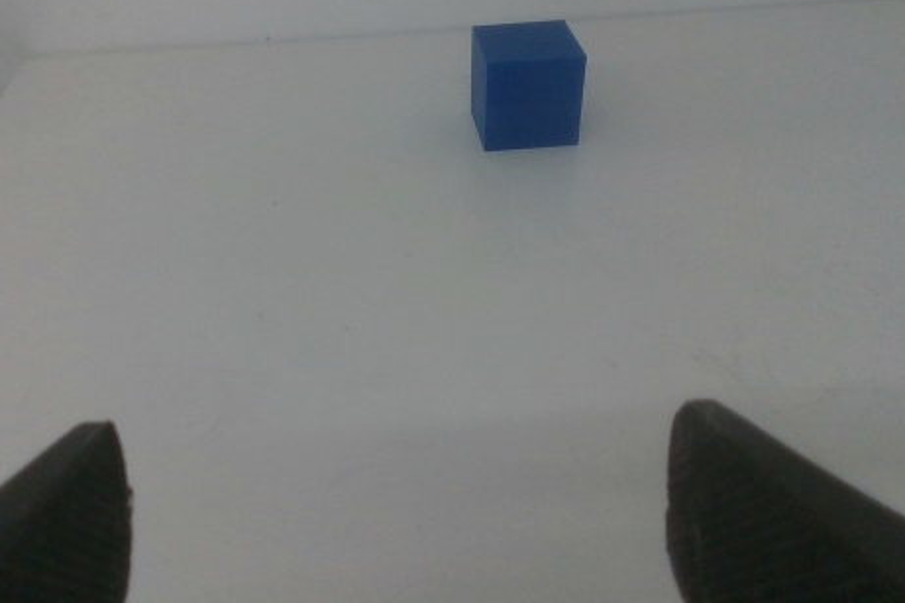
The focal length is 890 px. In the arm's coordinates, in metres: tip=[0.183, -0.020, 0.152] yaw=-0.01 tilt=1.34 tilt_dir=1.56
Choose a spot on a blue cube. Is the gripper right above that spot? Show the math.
Blue cube: at (527, 54)
Going straight down, the gripper lands: below the image
Error right in the image ≈ 0.071 m
Error up in the image ≈ 0.338 m
Image right, in the arm's axes = (cos(yaw), sin(yaw)) = (cos(-0.01), sin(-0.01)) = (1.000, -0.010)
Image up, in the arm's axes = (-sin(yaw), cos(yaw)) = (0.010, 1.000)
Move = error right * image right + error up * image up = 0.071 * (1.000, -0.010) + 0.338 * (0.010, 1.000) = (0.074, 0.337) m
Goal = tip + move = (0.183, -0.020) + (0.074, 0.337) = (0.257, 0.317) m
Distance to move = sqrt(0.074^2 + 0.337^2) = 0.345 m
Lined up (within 0.02 m)? 0.345 >= 0.02, so no
